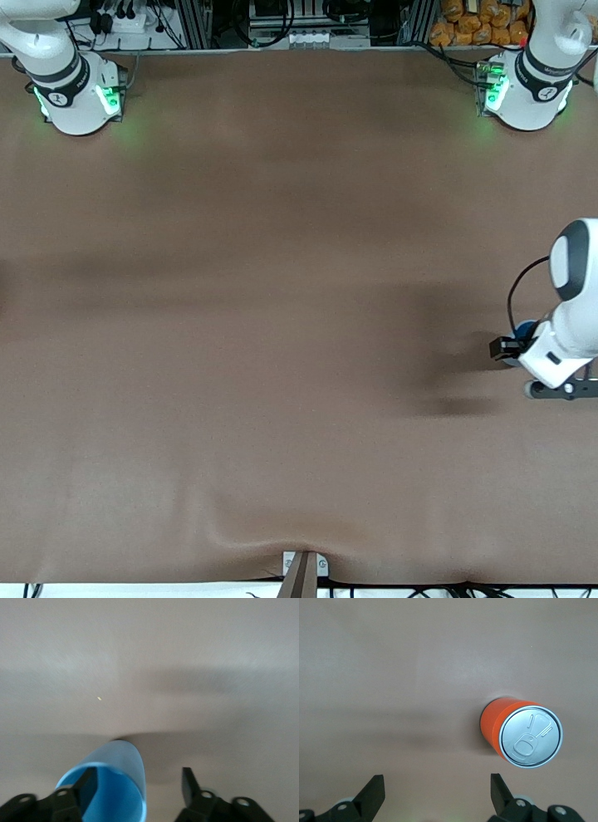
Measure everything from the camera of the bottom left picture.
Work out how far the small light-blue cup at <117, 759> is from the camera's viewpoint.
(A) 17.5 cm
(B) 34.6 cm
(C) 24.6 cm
A
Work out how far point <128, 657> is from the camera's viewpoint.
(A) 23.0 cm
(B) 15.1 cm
A
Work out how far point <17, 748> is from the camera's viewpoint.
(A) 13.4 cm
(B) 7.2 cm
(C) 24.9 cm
C
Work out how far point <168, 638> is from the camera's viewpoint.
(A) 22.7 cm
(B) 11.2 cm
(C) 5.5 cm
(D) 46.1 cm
A
